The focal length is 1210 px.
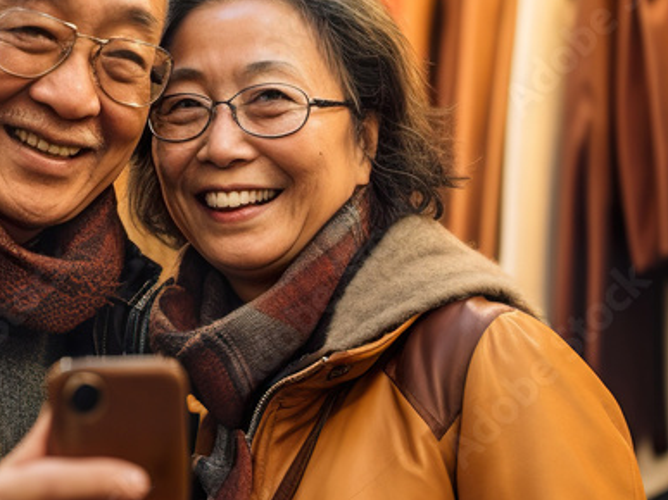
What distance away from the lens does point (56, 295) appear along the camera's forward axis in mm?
1397

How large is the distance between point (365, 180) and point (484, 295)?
281mm

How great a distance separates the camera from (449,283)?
1537 millimetres

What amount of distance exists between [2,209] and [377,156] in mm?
589

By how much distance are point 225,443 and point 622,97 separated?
4.99 ft

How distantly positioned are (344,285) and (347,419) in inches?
7.6

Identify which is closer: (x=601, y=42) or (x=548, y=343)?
(x=548, y=343)

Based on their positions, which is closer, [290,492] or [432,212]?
[290,492]

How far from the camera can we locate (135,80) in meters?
1.51

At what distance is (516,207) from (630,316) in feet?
1.15

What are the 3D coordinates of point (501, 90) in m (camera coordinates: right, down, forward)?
(0.38, -0.37, 2.99)

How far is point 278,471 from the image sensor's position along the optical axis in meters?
1.51

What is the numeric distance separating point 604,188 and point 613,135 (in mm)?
130

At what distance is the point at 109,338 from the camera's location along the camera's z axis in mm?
1622

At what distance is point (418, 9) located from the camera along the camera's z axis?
305 cm

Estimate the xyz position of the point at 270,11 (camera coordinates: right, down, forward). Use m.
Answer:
(-0.09, -0.32, 1.68)

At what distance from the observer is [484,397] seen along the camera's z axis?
1.44 m

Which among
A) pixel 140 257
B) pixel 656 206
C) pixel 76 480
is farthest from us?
pixel 656 206

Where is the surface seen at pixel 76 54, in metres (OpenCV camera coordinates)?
(-0.31, -0.24, 1.45)

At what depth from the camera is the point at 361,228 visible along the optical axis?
1688mm

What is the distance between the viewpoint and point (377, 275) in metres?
1.59

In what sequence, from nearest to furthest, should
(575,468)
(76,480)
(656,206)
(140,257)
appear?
(76,480) → (575,468) → (140,257) → (656,206)

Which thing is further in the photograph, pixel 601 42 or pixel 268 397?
pixel 601 42
